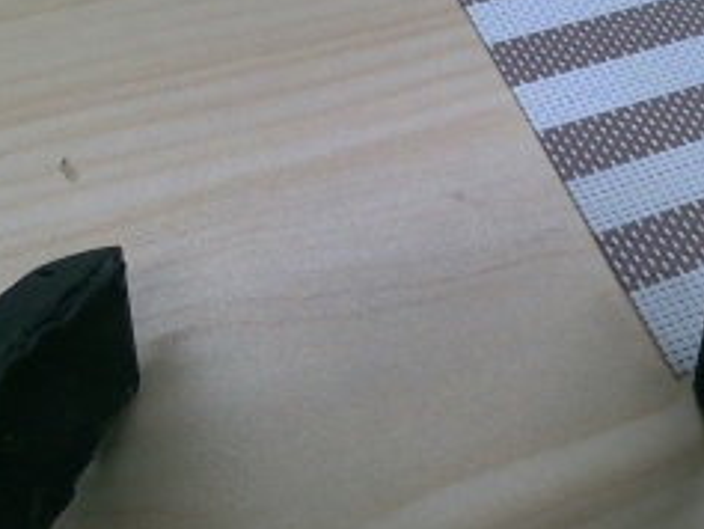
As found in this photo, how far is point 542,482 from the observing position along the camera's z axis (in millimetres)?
92

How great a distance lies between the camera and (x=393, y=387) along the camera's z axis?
0.099 m

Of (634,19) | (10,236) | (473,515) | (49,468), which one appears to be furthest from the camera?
(634,19)

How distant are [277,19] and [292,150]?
34 mm

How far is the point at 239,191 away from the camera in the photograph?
4.50 inches

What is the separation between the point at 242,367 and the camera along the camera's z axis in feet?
0.330

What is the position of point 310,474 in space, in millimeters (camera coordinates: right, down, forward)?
(-6, 30, 93)

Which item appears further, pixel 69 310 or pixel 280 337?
pixel 280 337

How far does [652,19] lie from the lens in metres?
0.132

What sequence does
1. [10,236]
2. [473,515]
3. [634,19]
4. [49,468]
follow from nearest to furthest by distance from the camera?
[49,468] < [473,515] < [10,236] < [634,19]

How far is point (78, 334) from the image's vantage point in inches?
2.96

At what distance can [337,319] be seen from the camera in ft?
0.340

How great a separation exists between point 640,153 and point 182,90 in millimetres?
87

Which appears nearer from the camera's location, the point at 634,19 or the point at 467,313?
the point at 467,313

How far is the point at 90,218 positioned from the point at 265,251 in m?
0.032

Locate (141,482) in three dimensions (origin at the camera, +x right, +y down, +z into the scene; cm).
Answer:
(-3.0, 3.1, 9.3)

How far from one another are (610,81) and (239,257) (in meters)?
0.079

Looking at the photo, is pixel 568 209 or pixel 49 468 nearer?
pixel 49 468

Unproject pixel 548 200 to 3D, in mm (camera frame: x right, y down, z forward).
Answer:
(34, -11, 113)

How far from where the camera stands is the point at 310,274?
10.7 cm

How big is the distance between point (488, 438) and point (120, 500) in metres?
0.054

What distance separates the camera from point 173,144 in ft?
0.390
